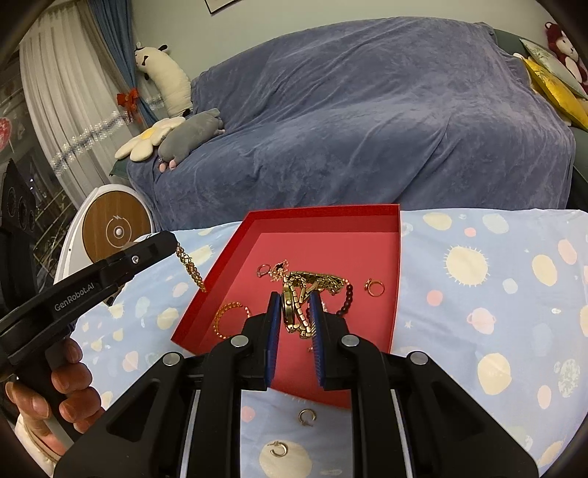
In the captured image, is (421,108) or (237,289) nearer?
(237,289)

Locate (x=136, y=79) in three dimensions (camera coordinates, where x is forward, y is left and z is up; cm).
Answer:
(114.9, 128.4, 129.6)

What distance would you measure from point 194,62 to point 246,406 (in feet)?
6.62

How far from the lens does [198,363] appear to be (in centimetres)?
7.1

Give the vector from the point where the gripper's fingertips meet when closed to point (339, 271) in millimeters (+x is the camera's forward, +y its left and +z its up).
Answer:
(160, -58, -6)

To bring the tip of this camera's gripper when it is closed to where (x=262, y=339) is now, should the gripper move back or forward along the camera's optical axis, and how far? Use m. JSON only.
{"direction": "back", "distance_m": 0.048}

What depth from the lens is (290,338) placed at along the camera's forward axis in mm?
243

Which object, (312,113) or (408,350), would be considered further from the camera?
(312,113)

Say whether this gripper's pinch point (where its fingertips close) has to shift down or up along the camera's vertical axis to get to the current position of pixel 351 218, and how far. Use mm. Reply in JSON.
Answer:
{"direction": "up", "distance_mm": 66}

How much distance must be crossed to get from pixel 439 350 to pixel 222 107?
1.56m

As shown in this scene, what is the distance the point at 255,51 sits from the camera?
1037 mm

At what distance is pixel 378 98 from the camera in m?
0.79

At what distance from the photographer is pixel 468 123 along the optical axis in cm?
50.7

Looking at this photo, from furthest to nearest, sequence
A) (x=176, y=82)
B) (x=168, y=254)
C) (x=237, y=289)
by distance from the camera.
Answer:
1. (x=176, y=82)
2. (x=237, y=289)
3. (x=168, y=254)

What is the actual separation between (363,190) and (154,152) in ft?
3.81

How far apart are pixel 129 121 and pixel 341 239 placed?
5.934 ft

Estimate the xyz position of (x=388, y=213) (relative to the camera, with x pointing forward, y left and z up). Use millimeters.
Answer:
(283, -125, 35)

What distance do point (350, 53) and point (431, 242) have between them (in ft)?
3.48

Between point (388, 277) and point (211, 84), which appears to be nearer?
point (388, 277)

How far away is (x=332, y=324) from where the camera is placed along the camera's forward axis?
0.300 feet

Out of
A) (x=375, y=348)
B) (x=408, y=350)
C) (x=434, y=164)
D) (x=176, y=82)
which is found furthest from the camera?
(x=176, y=82)

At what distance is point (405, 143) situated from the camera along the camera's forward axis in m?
0.61

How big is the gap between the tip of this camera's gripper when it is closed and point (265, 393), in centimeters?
15.1

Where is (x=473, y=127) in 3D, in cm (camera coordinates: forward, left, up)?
(49.6, -58.6, 36.6)

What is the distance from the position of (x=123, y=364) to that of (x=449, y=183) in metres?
0.96

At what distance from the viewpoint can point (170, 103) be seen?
1382mm

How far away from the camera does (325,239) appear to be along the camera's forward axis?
33.9 centimetres
